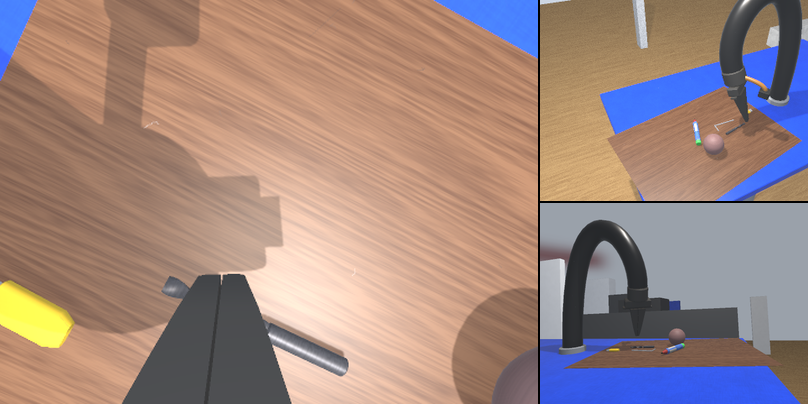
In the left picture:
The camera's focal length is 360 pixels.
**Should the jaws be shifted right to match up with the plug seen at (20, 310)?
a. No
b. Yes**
a

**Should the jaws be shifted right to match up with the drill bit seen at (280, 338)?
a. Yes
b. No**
a

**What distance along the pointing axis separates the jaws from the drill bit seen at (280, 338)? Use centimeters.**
2.0 centimeters

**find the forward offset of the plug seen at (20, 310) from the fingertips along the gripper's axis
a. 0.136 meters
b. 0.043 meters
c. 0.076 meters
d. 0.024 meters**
d

